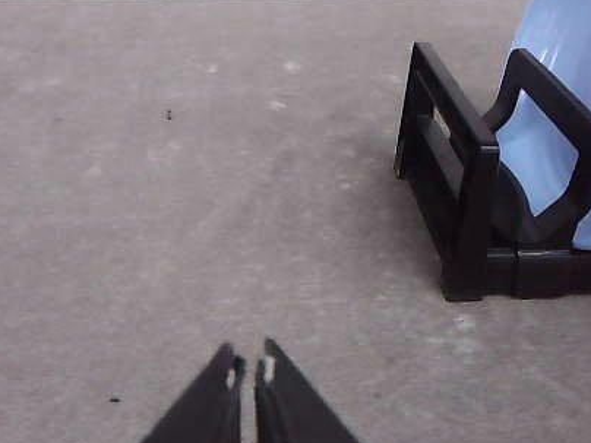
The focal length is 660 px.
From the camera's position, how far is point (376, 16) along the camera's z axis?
63.6cm

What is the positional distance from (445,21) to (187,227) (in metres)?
0.39

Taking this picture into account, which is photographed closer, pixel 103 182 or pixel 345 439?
pixel 345 439

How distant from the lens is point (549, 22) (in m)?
0.39

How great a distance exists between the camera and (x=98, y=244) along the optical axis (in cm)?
33.0

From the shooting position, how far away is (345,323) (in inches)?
11.55

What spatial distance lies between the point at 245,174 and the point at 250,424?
289mm

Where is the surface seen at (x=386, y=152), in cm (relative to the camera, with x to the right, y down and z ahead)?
(5.7, -4.3, 42.1)

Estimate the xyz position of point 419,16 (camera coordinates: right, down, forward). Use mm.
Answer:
(117, -195, 638)

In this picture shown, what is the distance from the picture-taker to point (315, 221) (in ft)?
1.17

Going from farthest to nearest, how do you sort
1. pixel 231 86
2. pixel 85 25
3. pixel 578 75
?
pixel 85 25 > pixel 231 86 > pixel 578 75

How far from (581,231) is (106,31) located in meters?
0.45

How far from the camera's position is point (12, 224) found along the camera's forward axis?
0.34 metres

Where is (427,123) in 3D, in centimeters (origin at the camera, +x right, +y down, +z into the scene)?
(7.1, -5.3, 36.4)

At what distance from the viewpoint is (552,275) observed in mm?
308

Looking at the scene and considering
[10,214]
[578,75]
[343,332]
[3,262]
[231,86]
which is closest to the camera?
[343,332]

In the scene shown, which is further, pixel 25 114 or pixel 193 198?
pixel 25 114

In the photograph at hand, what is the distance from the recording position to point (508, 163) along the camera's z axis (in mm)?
369

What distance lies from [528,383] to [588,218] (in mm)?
88

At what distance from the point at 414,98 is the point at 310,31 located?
0.26m

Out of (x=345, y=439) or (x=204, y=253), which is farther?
(x=204, y=253)

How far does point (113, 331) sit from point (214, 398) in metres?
0.19

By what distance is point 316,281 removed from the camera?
315mm
